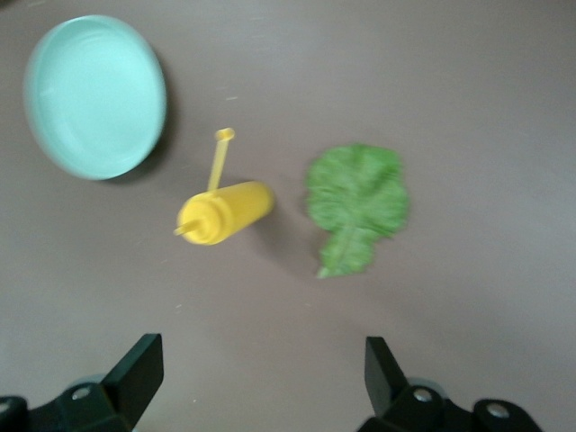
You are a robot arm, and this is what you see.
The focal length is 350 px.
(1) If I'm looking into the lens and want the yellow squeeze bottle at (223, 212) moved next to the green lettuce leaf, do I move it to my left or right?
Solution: Left
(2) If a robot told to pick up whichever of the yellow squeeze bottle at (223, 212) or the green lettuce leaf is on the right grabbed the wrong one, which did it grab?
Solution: The yellow squeeze bottle
